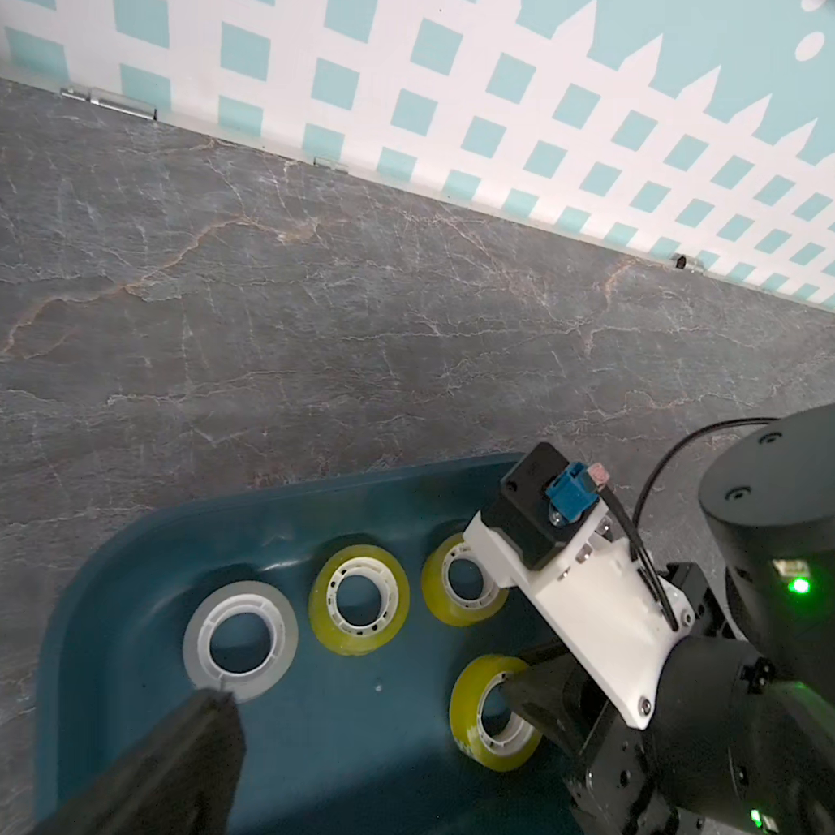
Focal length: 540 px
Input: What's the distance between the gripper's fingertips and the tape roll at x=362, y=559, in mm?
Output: Approx. 196 millimeters
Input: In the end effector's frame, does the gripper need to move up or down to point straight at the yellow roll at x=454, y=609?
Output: Down
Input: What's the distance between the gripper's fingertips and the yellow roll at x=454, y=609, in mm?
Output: Approx. 203 millimeters
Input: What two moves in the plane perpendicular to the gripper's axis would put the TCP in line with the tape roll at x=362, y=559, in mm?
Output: Left 65 millimeters and down 100 millimeters
